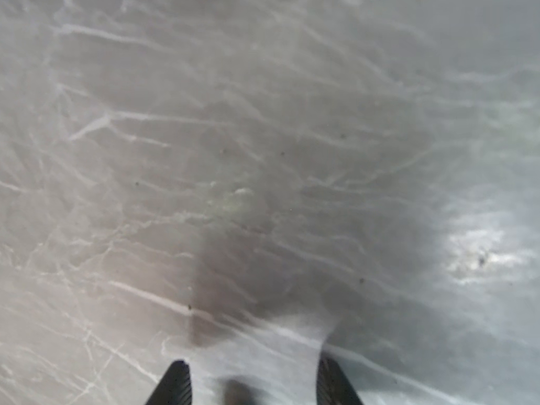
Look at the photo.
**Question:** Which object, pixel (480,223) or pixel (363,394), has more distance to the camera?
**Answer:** pixel (363,394)

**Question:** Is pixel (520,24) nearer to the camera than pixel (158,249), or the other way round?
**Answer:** pixel (520,24)

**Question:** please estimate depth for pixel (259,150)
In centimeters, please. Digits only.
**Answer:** 8.0

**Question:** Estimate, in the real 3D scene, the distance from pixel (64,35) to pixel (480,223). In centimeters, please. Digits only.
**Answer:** 10.1

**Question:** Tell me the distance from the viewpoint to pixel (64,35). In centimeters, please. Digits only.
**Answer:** 7.8

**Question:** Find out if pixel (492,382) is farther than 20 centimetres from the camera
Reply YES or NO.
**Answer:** NO.

